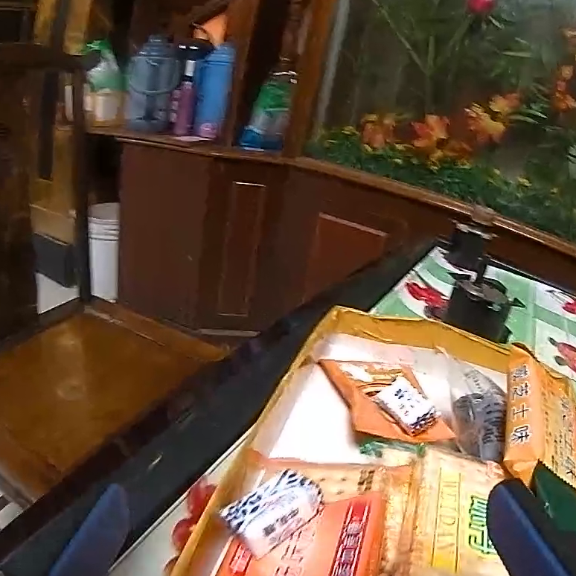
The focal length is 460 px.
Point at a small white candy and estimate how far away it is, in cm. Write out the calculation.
Position in the image: (272, 510)
Endpoints: (258, 485), (294, 539)
Size in pixels = √((294 - 258)² + (539 - 485)²) = 65 px
Real size ≈ 2.4 cm
Depth = focal length × real size / size in pixels = 460 × 2.4 / 65 = 17.0 cm
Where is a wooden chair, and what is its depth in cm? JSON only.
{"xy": [45, 373], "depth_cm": 65.5}
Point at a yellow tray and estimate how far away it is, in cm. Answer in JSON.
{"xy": [335, 328], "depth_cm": 32.6}
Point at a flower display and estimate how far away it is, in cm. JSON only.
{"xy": [573, 75], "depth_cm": 98.2}
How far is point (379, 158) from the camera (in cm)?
132.4
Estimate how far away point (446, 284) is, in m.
0.553
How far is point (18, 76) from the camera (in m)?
0.537
